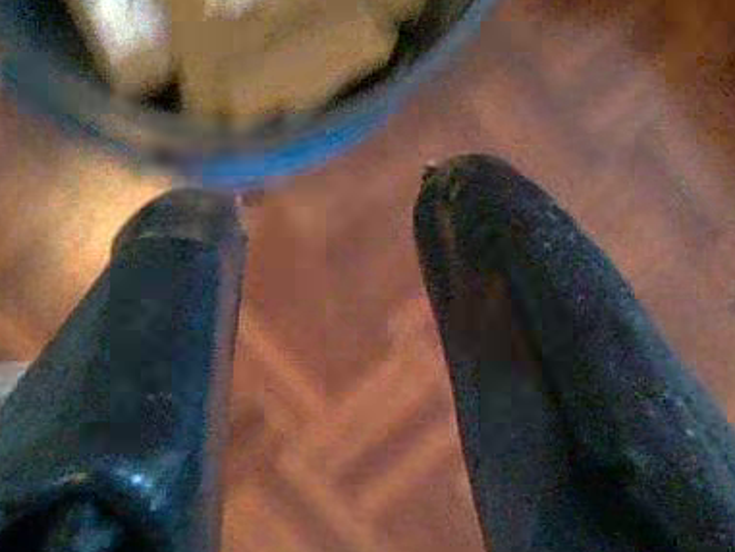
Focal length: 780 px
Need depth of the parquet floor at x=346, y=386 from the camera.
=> Approx. 67.9 centimeters
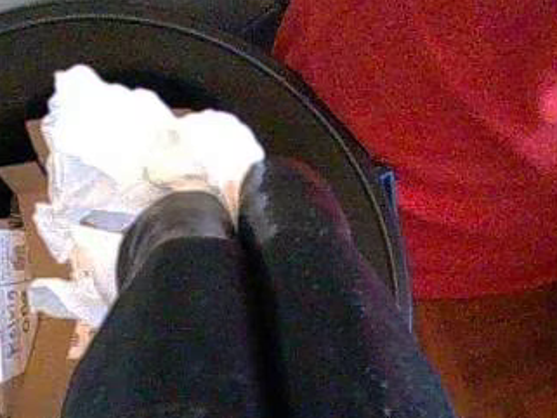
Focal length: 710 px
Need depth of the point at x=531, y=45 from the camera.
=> Approx. 24.2 centimeters
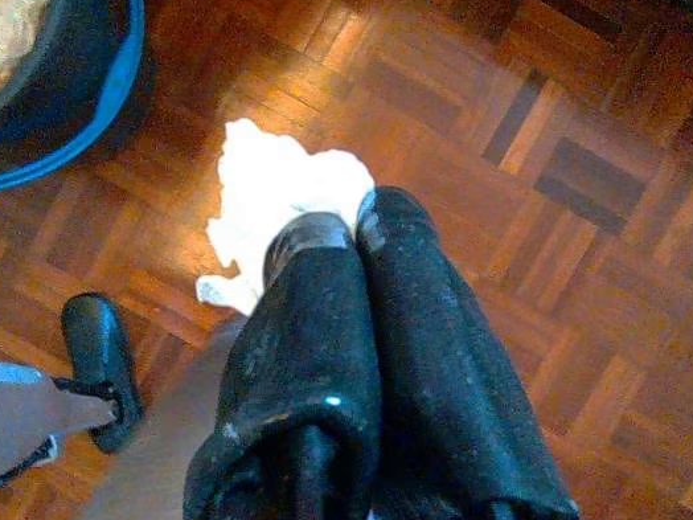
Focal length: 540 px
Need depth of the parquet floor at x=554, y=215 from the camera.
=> Approx. 69.4 centimeters
